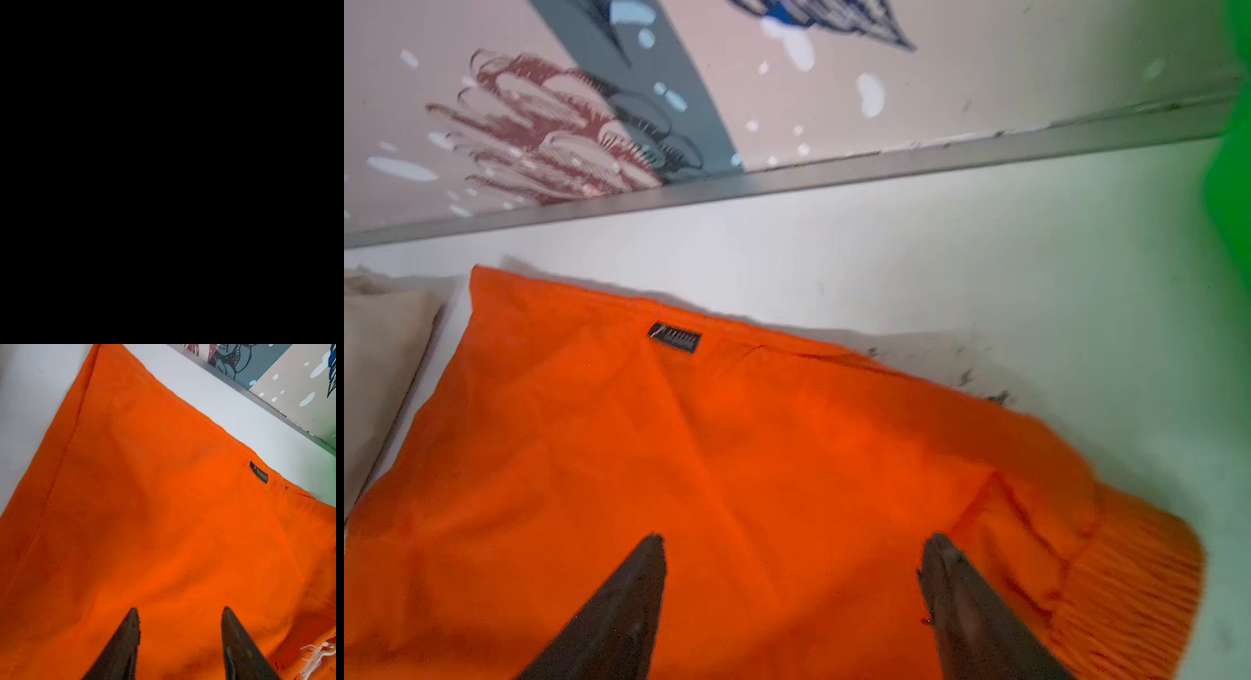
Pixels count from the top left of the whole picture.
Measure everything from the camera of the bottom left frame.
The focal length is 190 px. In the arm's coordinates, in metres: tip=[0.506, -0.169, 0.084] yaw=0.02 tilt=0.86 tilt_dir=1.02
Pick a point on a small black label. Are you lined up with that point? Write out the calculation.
Small black label: pixel (259, 472)
Going straight down, the gripper lands at: (133, 594)
Gap right in the image ≈ 0.168 m
Gap up in the image ≈ 0.131 m
Image right, in the arm's axes = (cos(yaw), sin(yaw)) = (cos(0.02), sin(0.02)) = (1.000, 0.020)
Image up, in the arm's axes = (-sin(yaw), cos(yaw)) = (-0.020, 1.000)
Move = gap right × image right + gap up × image up = 0.168 × (1.000, 0.020) + 0.131 × (-0.020, 1.000) = (0.165, 0.134) m
New position = tip + move = (0.506, -0.169) + (0.165, 0.134) = (0.671, -0.035) m
Distance to move = √(0.165² + 0.134²) = 0.213 m
Lined up (within 0.02 m)? 0.213 ≥ 0.02, so no
